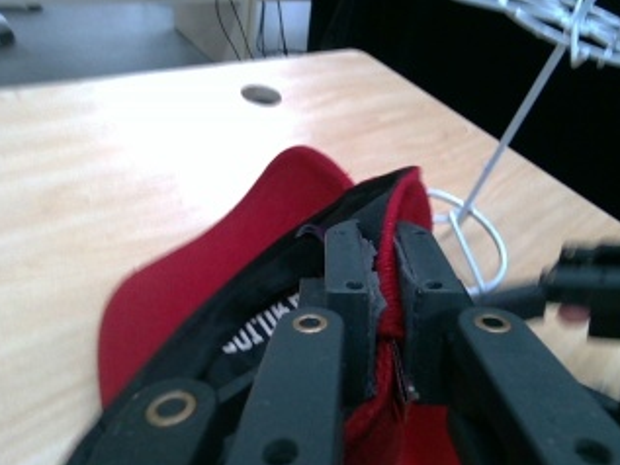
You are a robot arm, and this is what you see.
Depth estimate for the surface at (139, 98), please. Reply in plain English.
The surface at (139, 98) appears at a camera distance of 0.463 meters.
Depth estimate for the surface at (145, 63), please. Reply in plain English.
The surface at (145, 63) appears at a camera distance of 1.652 meters.
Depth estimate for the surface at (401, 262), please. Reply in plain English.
The surface at (401, 262) appears at a camera distance of 0.090 meters.
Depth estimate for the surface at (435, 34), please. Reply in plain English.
The surface at (435, 34) appears at a camera distance of 1.097 meters.
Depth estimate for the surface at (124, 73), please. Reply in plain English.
The surface at (124, 73) appears at a camera distance of 1.579 meters.
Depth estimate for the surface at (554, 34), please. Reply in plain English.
The surface at (554, 34) appears at a camera distance of 0.231 meters.
